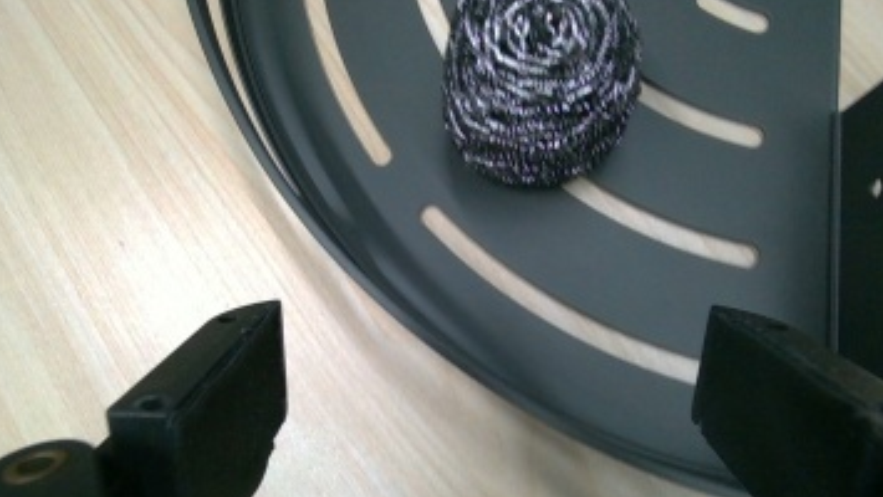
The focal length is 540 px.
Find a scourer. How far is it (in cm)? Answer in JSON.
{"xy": [540, 88], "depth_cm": 14.4}
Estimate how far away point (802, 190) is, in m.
0.170
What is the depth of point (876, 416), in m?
0.062
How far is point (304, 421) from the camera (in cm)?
17.7
